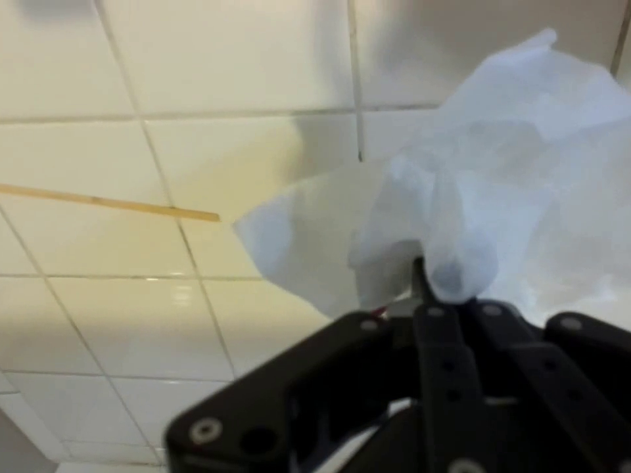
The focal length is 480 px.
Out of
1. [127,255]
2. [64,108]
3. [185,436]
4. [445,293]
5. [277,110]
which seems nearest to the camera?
[185,436]

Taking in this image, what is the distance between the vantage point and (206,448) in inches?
3.28

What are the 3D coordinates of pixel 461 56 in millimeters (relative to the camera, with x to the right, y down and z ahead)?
(64, -79, 207)

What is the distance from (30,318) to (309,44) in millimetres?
299

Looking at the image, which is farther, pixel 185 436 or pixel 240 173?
pixel 240 173

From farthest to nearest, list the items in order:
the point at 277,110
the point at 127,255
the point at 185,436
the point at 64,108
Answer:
the point at 127,255 → the point at 64,108 → the point at 277,110 → the point at 185,436

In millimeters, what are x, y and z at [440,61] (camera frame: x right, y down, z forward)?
(55, -78, 210)

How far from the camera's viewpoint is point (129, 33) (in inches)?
8.98

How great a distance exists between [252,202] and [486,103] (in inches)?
6.29

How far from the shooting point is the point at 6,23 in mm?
236

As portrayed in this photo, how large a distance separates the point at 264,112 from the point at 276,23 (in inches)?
1.67

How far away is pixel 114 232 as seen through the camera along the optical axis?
30.6 centimetres

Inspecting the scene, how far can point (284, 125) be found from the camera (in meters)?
0.242

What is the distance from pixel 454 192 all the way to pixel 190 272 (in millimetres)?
217

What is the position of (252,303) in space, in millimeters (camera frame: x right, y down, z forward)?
(-41, 45, 326)

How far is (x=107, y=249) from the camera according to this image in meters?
0.316

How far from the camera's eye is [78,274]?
335 millimetres

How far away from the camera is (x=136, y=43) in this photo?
0.230 metres

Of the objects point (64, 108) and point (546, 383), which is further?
point (64, 108)

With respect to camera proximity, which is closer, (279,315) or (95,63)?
(95,63)

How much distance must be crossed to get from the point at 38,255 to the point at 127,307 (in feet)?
0.211

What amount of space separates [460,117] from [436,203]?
0.090 ft

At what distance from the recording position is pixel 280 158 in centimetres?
25.4
